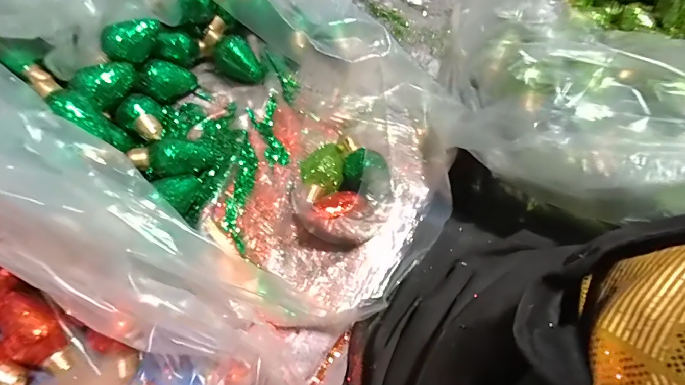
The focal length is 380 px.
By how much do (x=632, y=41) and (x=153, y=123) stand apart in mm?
545

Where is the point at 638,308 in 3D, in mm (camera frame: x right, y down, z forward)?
(141, 55, 182)

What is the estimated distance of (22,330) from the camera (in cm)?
36.2

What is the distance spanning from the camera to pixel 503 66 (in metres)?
0.415

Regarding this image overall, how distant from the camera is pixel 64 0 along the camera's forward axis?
0.397 meters

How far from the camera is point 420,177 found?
0.482m

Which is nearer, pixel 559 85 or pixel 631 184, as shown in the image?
pixel 631 184

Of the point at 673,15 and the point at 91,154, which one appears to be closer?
the point at 91,154

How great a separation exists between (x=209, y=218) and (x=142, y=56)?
23.0 centimetres

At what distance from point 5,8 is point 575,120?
54.0cm

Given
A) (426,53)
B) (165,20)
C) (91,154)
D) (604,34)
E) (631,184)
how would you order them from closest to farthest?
(631,184) < (91,154) < (604,34) < (165,20) < (426,53)

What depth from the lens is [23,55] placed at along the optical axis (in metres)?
0.445

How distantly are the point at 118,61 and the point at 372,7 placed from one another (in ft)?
1.239

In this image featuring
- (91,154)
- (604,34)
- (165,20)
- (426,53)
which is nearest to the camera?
(91,154)

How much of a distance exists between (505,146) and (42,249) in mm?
432

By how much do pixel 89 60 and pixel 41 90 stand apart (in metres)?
0.072

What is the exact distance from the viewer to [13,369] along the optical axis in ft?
1.161

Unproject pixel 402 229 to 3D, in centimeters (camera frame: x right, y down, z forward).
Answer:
(7.2, 4.4, 45.6)

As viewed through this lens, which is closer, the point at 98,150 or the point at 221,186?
the point at 98,150

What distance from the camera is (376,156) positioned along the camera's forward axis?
45.4 cm

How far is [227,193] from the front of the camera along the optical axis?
467 mm

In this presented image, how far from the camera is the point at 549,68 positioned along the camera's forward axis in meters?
0.381

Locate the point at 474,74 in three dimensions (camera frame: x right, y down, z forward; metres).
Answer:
(0.156, -0.139, 0.450)
